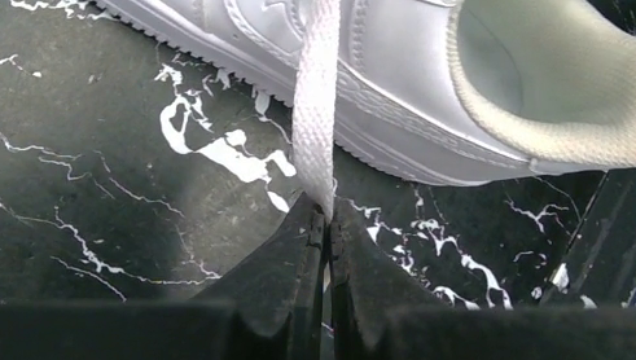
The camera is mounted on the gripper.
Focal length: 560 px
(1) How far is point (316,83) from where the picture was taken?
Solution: Point (316,83) sits about 4.2 inches away.
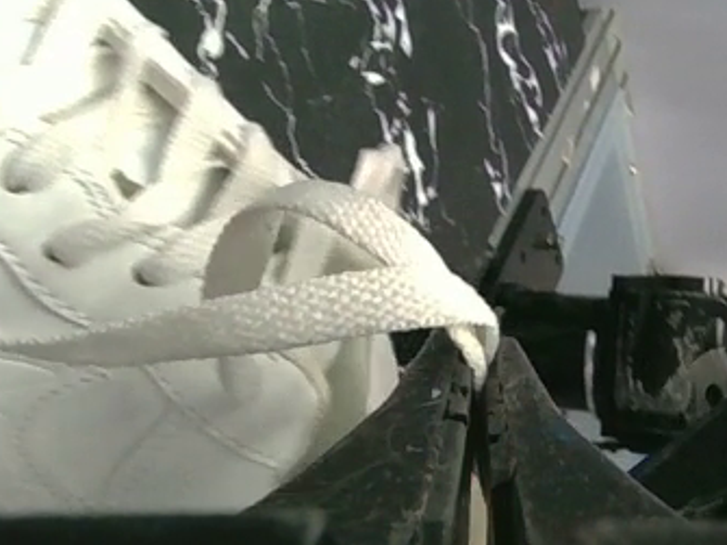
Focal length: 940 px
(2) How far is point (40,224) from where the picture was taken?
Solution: Point (40,224) sits about 6.3 inches away.
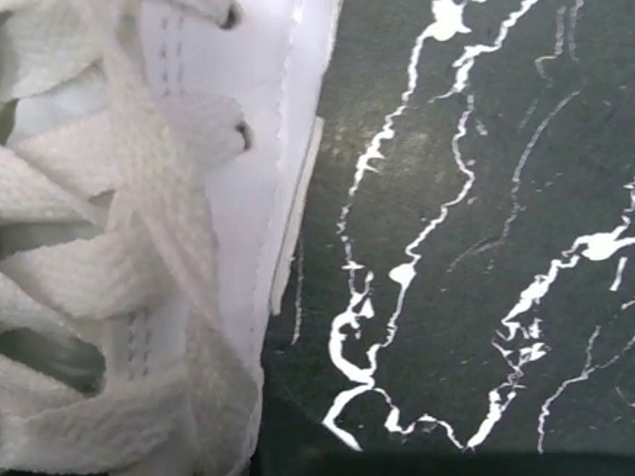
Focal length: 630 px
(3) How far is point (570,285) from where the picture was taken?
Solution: Point (570,285) sits about 7.7 inches away.
